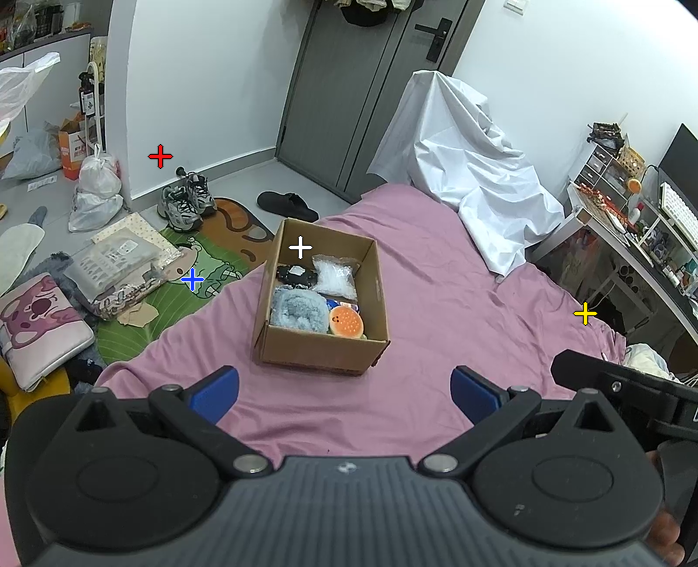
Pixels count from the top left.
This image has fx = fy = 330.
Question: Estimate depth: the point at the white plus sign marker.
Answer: Roughly 48.8cm from the viewpoint.

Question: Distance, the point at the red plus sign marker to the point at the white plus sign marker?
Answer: roughly 97.4cm

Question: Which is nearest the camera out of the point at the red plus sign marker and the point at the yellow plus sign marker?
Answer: The point at the yellow plus sign marker is closer to the camera.

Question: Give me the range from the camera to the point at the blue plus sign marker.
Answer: I'd estimate 95.9cm.

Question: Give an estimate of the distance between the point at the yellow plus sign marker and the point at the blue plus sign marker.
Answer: Somewhere around 115.9cm.

